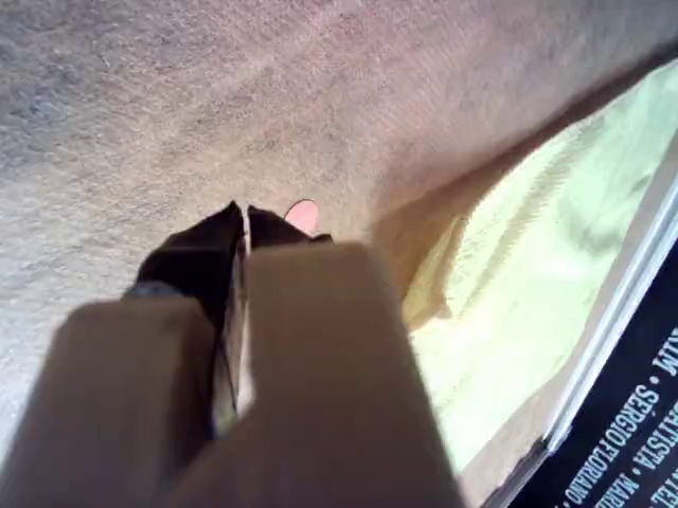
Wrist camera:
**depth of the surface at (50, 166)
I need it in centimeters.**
The surface at (50, 166) sits about 7.7 cm away.

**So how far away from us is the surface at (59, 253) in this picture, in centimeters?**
Roughly 8.6 cm from the viewpoint.

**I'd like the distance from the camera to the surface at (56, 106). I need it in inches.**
Around 2.9 in.

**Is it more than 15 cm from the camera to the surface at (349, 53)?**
No.

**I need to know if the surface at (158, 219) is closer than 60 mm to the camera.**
No.

